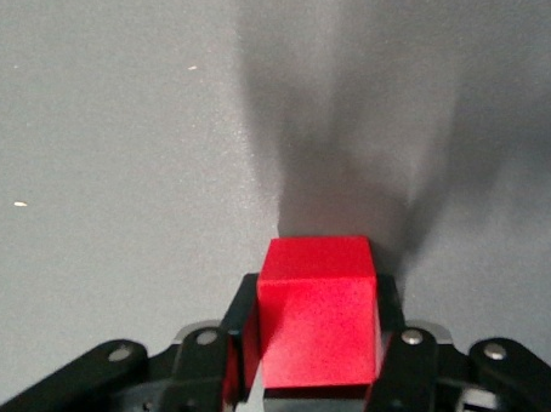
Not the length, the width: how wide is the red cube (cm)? Around 3.4cm.
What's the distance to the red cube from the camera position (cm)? Around 13.6cm.
